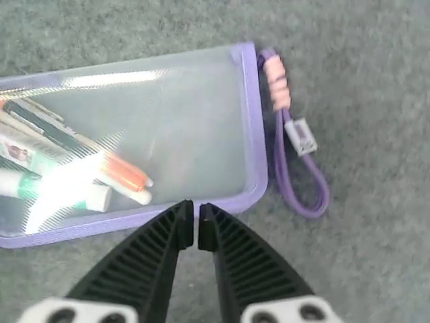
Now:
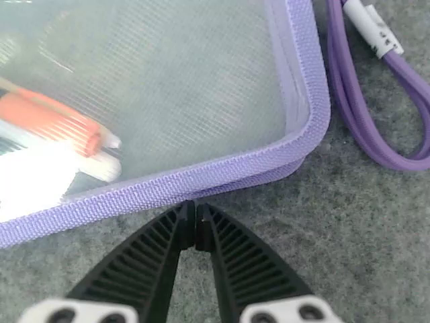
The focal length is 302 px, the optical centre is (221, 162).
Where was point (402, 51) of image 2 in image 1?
[315, 148]
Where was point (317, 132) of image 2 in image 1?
[261, 190]
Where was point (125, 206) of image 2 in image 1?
hidden
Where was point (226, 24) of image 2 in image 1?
[219, 119]
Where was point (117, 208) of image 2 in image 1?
hidden
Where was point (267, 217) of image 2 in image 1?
hidden
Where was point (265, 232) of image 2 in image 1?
hidden
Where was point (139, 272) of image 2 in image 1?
on the gripper
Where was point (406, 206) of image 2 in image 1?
[304, 235]
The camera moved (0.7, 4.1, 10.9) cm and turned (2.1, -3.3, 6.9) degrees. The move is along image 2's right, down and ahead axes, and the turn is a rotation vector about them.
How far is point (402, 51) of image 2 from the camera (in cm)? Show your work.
In image 1: (315, 148)
Lens distortion: small
Corrected for the turn = (315, 148) rotated by (-2.1, 3.3, -6.9) degrees = (332, 146)
Parallax in y = 146 − 51 = 95 px
Pixels from centre = 146 − 162 = -16 px
Depth = (focal length × move down − pixels from centre × move ahead) / parallax = (302 × 4.1 − (-16) × 10.9) / 95 = (1238.2 − (-174.4)) / 95 = 1412.6 / 95 = 14.9 cm
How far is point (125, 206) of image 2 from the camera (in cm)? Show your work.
In image 1: hidden, so can't triangulate
Depth ≈ 11.6 cm
